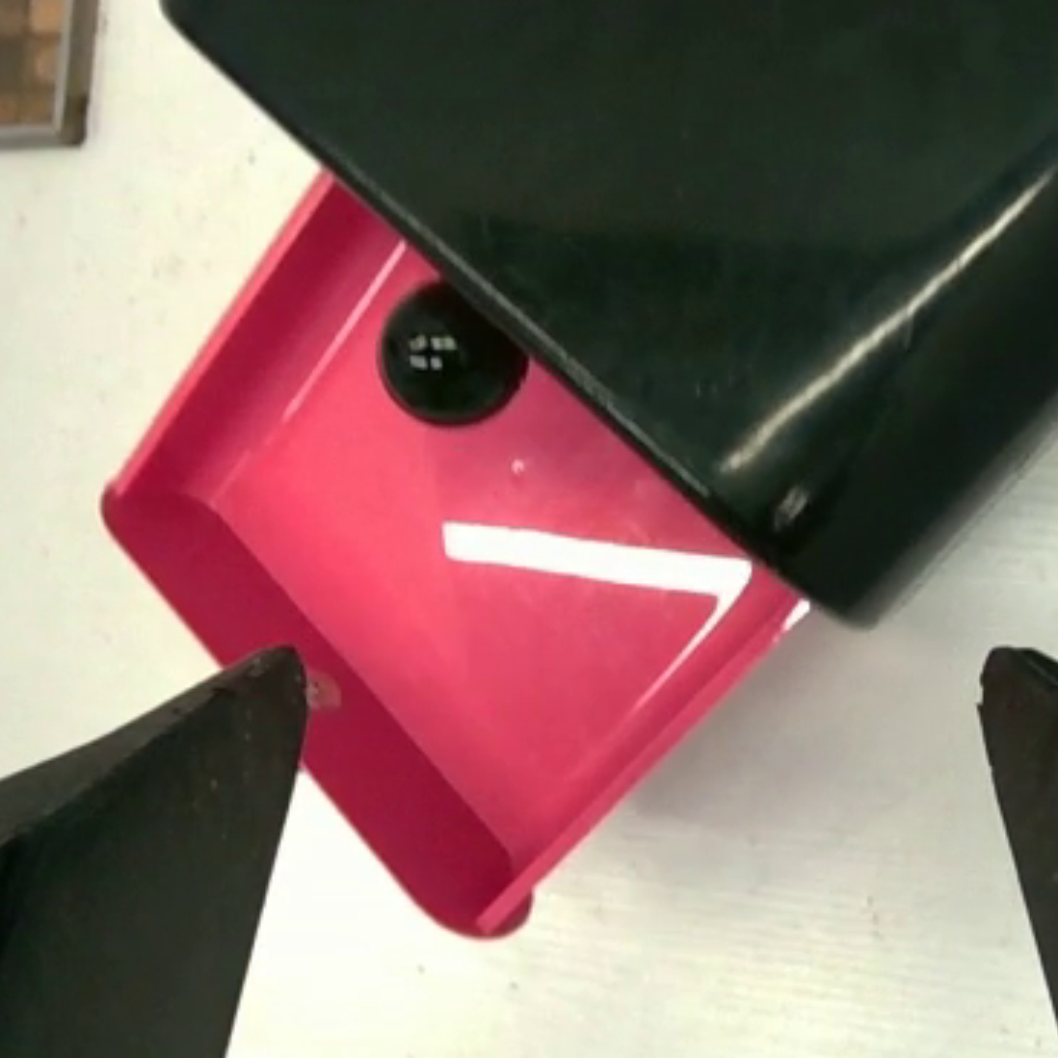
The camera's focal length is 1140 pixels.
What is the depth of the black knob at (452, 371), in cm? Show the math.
Actual span: about 2.8 cm
Edge pixels: (392, 317), (495, 409)
Apparent span = sqrt((495 - 392)^2 + (409 - 317)^2) = 138 px
Distance from the camera = focal length * actual span / apparent span = 1140 * 2.8 / 138 = 23.1 cm
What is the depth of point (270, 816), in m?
0.136
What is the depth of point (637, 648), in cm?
31.1
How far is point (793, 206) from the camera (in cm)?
18.6
